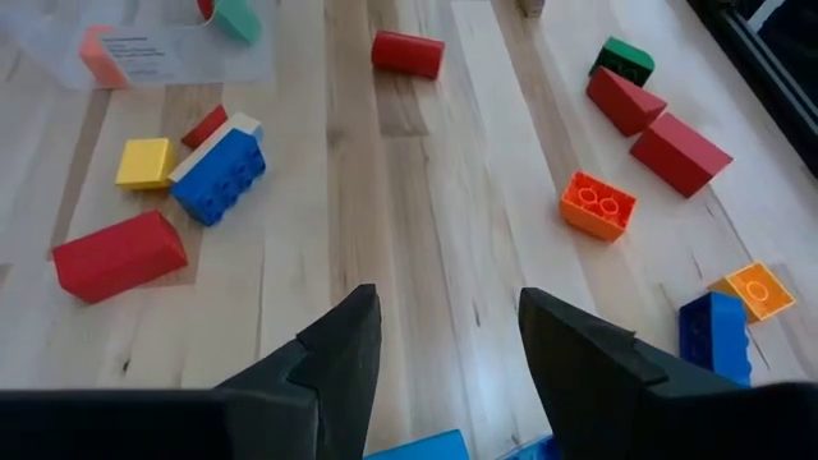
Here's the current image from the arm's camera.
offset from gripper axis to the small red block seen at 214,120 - 16.5 centimeters to the left; 2.4 centimeters up
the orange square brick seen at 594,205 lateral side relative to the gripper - right
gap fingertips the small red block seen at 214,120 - 28.3 centimeters
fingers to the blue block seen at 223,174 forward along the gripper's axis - 18.0 centimeters
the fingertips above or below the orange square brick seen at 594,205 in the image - below
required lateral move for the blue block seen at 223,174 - left
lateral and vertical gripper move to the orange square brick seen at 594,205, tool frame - 11.9 centimeters to the right; 3.2 centimeters down
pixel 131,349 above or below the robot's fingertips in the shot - below
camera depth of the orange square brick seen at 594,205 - 30.0 centimeters
